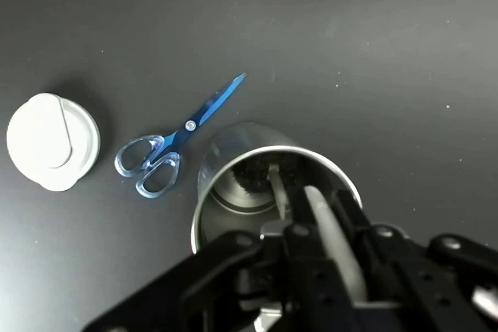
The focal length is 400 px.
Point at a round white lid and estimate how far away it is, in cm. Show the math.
Pixel: (51, 129)
Edge pixels: (14, 112), (89, 168)
Apparent span = √((89 − 14)² + (168 − 112)²) = 94 px
True span ≈ 8.8 cm
Distance = focal length × true span ÷ apparent span = 400 × 8.8 ÷ 94 = 37.4 cm
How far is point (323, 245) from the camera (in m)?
0.122
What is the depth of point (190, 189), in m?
0.425
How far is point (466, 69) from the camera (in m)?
0.425
